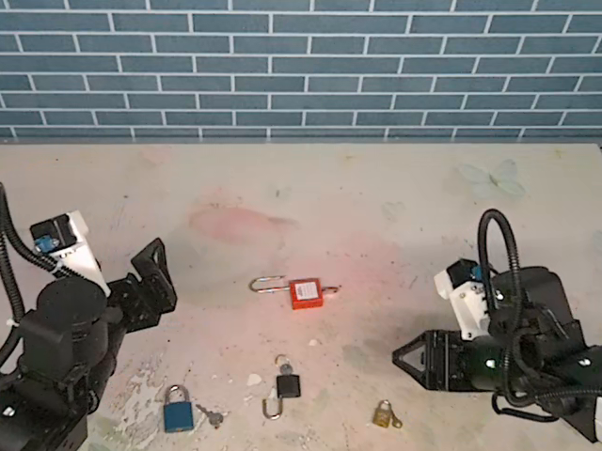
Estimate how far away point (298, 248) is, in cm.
109.3
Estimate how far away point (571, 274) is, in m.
1.06
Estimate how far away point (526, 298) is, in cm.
66.4
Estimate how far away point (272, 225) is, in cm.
112.4
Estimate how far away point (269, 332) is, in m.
1.00
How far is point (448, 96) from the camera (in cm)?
120.3
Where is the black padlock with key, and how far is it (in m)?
(288, 383), 0.943 m
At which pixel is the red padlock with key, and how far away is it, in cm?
(305, 295), 101.4 cm
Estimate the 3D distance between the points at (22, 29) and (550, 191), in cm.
91.3
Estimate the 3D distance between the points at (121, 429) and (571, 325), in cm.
56.3
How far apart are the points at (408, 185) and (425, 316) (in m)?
0.26
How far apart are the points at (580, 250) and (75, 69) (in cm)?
86.9
